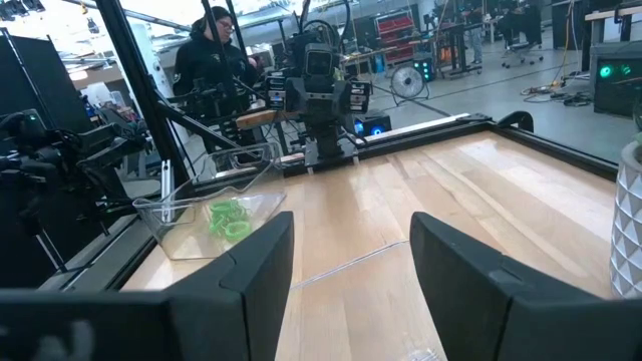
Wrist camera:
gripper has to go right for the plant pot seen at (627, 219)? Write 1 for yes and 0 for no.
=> 1
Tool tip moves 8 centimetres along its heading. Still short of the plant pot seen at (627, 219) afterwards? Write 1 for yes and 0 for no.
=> 1
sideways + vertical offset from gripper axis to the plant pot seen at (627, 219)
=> right: 21.9 centimetres and down: 5.6 centimetres
